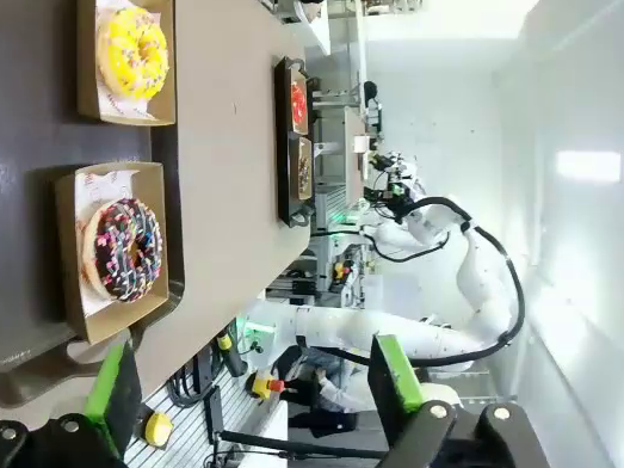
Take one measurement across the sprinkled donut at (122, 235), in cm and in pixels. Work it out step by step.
True span ≈ 8.9 cm
Opposite edges: (122, 199), (122, 301)
Span in the image = 301 - 199 = 102 px
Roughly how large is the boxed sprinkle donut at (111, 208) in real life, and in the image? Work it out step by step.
True span ≈ 15.1 cm
Opposite edges: (108, 163), (120, 331)
Span in the image = √((120 - 108)² + (331 - 163)²) = 168 px
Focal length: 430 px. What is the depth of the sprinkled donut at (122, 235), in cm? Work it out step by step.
Distance from the camera = focal length · true span / span in the image = 430 · 8.9 / 102 = 37.5 cm
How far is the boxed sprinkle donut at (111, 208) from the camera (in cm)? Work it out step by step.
Distance from the camera = focal length · true span / span in the image = 430 · 15.1 / 168 = 38.6 cm
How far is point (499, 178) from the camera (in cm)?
432.6
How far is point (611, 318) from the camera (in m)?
1.992
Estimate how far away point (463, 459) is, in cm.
8.3
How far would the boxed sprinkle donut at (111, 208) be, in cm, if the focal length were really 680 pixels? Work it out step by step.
Distance from the camera = focal length · true span / span in the image = 680 · 15.1 / 168 = 61.1 cm
